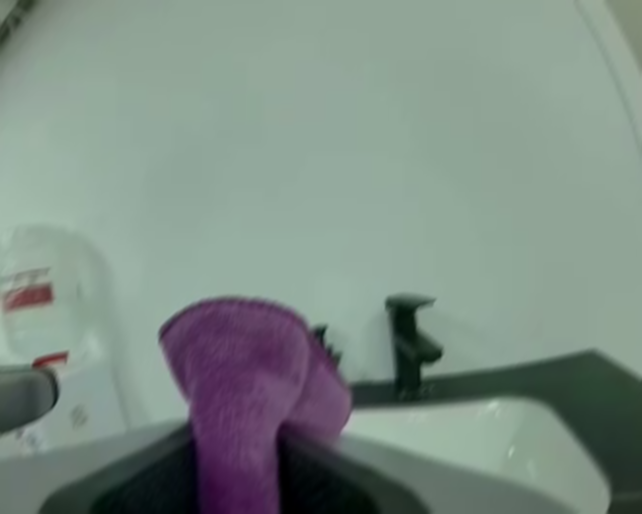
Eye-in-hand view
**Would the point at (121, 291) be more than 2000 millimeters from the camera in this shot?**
No.

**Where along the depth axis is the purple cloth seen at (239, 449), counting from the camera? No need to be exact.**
Its depth is about 70 millimeters.

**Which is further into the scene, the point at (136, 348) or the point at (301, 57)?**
The point at (136, 348), it's more distant.

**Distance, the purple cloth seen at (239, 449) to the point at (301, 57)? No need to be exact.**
It comes to 769 millimeters.

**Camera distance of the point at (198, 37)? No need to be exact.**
The depth is 672 millimeters.

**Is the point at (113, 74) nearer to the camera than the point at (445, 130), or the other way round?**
It's the point at (445, 130).

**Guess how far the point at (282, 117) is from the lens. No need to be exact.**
Roughly 647 millimeters.

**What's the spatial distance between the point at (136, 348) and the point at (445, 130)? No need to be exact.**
They're about 991 millimeters apart.

